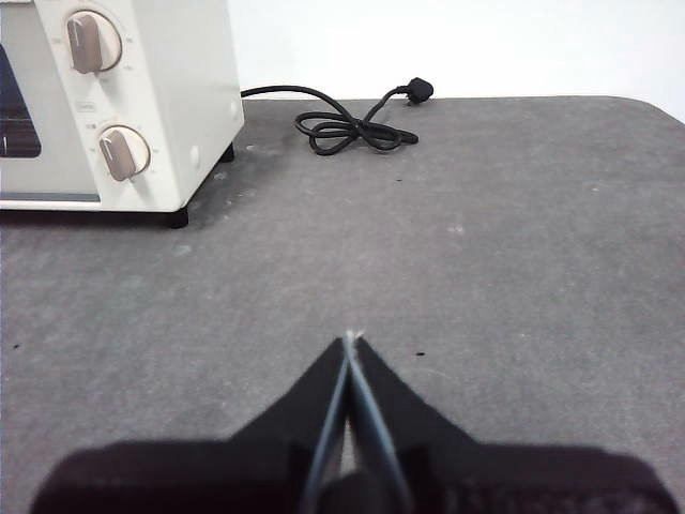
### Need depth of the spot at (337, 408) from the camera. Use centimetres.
10 centimetres from the camera.

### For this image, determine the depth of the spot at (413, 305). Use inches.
Somewhere near 13 inches.

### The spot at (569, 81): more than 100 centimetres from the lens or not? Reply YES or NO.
NO.

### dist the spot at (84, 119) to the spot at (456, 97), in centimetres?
Estimated: 53 centimetres.

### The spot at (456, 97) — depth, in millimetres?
I'd estimate 718 millimetres.

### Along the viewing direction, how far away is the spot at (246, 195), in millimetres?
Depth: 463 millimetres.

